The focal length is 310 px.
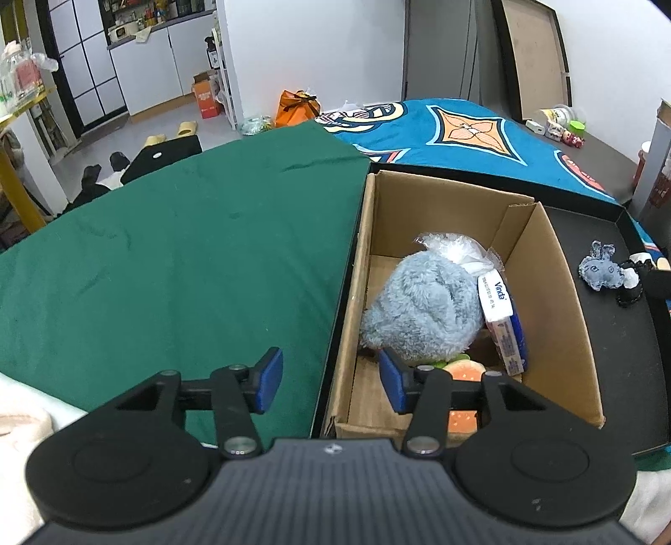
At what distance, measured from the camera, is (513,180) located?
35.5cm

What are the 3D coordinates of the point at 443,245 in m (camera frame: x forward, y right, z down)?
(0.259, 0.098, -0.029)

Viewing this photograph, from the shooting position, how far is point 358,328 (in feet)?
0.62

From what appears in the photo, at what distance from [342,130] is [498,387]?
556mm

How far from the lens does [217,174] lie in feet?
1.54

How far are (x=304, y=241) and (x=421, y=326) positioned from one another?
201mm

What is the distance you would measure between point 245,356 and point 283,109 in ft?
4.36

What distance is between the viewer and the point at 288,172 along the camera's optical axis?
0.46 meters

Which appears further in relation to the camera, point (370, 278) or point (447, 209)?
point (370, 278)

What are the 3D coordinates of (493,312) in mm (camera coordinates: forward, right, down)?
(189, 109, 23)

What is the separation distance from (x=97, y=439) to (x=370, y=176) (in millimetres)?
245

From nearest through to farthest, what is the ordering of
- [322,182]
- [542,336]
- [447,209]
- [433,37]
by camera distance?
1. [542,336]
2. [447,209]
3. [322,182]
4. [433,37]

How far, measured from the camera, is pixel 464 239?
255mm

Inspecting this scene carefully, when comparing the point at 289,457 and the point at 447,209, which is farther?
the point at 447,209

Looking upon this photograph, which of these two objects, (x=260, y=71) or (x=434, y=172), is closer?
(x=434, y=172)

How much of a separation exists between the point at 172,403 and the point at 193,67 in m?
2.72

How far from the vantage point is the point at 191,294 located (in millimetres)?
323

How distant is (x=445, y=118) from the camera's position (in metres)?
0.56

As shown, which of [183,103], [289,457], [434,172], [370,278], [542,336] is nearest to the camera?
[289,457]

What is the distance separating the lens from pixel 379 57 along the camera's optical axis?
4.456ft

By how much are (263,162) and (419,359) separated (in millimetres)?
413

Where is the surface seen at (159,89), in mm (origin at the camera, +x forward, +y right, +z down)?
(1918, -1402, -1553)

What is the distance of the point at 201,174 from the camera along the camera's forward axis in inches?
18.78
